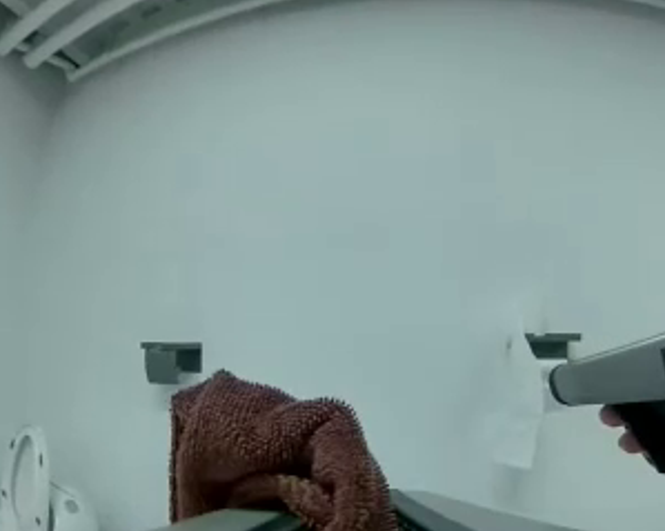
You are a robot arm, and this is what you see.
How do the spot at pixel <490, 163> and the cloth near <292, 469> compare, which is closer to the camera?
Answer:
The cloth near <292, 469>
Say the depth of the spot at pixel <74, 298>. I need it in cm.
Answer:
125.3 cm
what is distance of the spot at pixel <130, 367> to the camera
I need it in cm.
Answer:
111.2 cm
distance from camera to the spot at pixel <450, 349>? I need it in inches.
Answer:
34.7 in
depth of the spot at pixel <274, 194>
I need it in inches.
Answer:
44.0 in
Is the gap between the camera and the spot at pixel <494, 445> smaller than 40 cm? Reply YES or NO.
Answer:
NO
